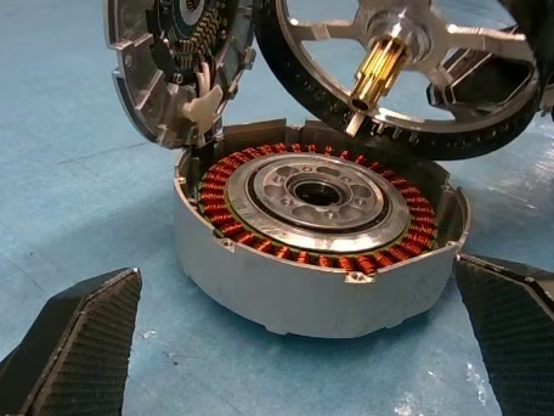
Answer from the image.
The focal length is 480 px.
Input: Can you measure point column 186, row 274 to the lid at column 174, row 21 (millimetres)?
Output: About 79 millimetres apart.
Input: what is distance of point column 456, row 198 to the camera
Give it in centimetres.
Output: Around 15.7 centimetres.
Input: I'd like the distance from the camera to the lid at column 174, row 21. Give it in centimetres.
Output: Around 13.9 centimetres.
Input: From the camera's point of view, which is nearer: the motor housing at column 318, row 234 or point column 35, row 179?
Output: That would be the motor housing at column 318, row 234.
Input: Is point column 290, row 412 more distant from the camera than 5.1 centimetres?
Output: Yes
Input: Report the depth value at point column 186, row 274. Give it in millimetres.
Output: I'd say 159 millimetres.
